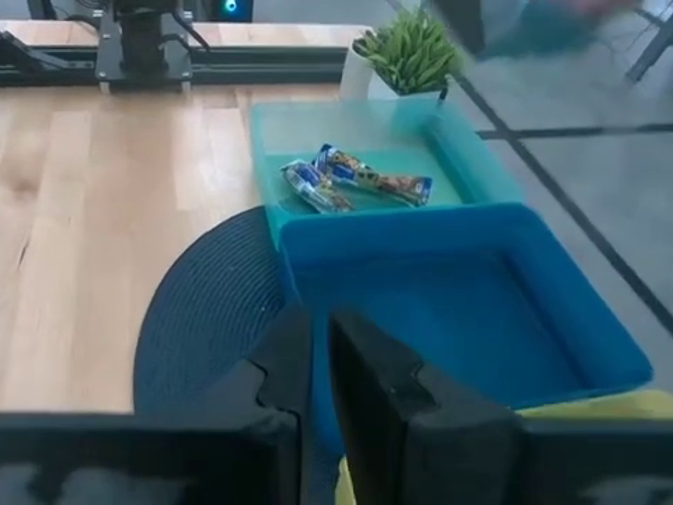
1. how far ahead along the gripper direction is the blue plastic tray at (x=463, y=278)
Roughly 337 mm
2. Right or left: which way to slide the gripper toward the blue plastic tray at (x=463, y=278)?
Right
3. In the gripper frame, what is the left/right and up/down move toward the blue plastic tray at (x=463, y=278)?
188 mm right / 139 mm down
